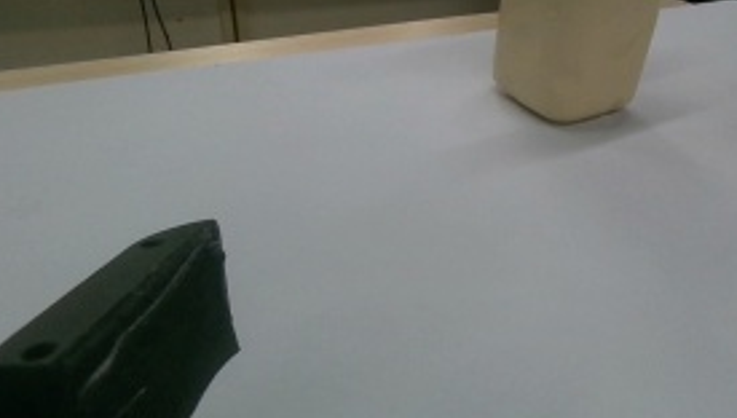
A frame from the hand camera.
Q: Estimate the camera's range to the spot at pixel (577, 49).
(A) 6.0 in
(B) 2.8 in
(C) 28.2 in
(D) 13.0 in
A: (D)
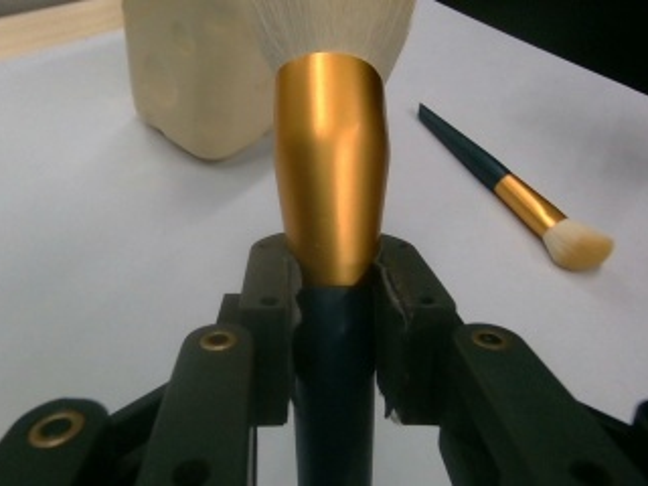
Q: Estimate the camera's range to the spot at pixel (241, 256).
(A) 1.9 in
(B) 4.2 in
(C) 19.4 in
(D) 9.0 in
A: (D)
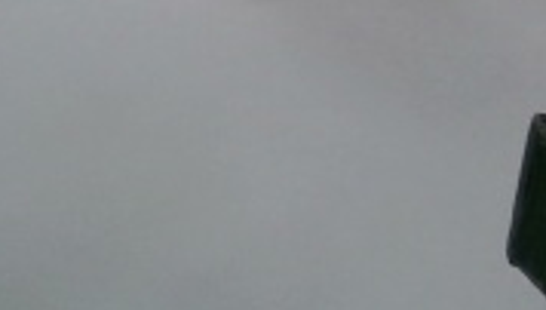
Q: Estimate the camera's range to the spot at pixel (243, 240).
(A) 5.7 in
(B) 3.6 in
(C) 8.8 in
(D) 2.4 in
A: (C)
